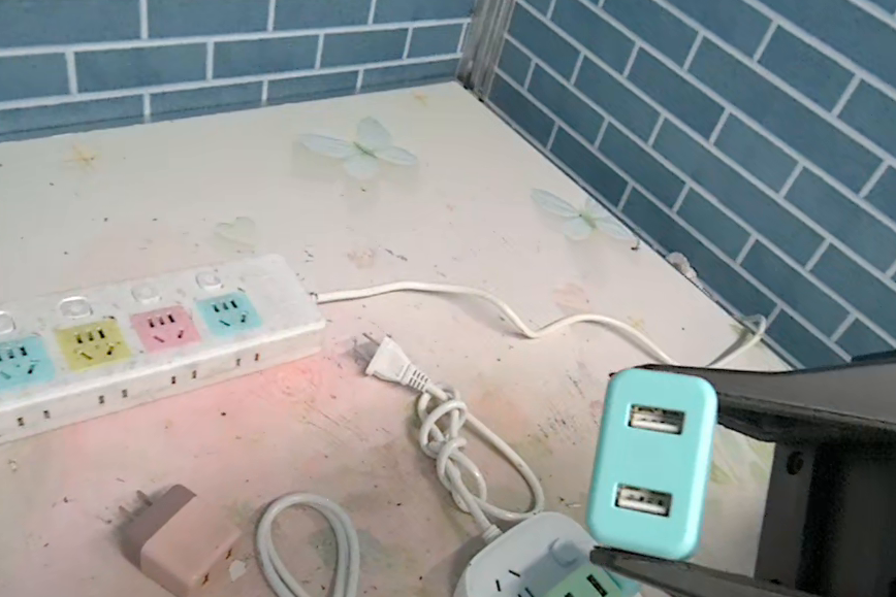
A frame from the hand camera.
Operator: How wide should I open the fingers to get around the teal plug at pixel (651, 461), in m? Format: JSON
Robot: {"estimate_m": 0.027}
